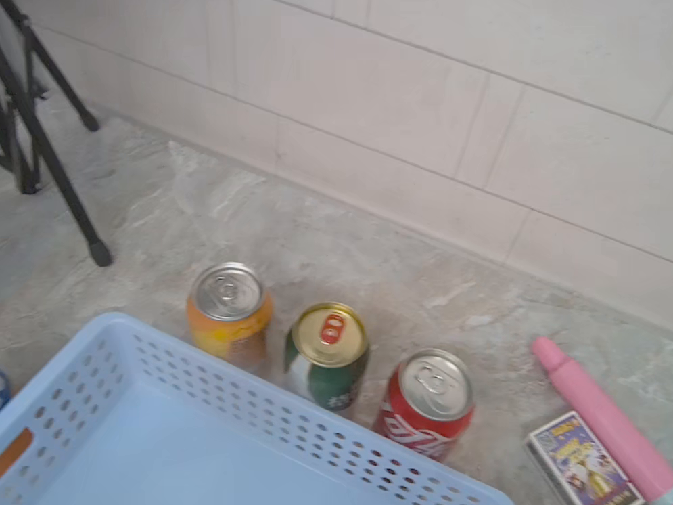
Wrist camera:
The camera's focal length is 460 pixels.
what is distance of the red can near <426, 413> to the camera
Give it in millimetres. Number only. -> 308
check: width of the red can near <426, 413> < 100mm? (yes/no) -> Yes.
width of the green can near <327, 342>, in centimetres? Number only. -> 6.0
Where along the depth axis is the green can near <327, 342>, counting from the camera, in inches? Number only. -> 13.0
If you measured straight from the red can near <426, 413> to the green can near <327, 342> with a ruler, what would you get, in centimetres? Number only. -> 8.4
